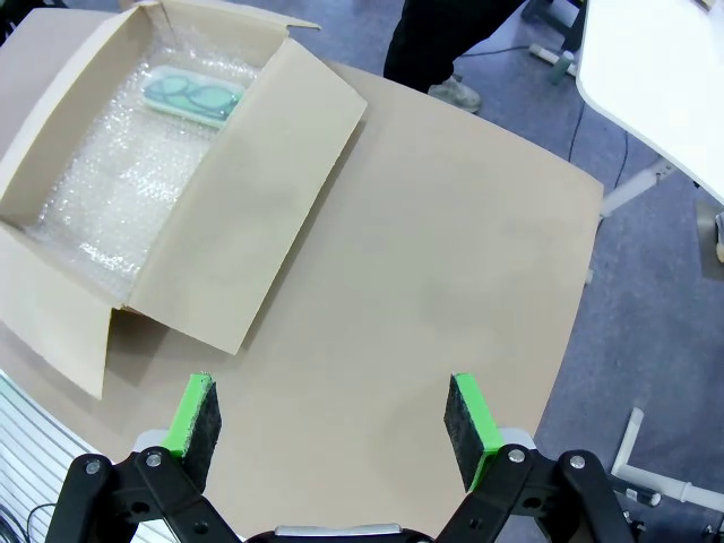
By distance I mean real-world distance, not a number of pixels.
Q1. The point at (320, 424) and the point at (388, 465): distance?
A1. about 88 mm

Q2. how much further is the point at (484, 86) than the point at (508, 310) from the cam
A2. about 1121 mm

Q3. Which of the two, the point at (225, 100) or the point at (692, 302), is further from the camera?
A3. the point at (692, 302)

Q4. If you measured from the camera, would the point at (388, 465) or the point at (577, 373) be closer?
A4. the point at (388, 465)

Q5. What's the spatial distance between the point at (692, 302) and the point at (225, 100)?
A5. about 1970 mm

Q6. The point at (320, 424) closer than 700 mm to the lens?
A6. yes

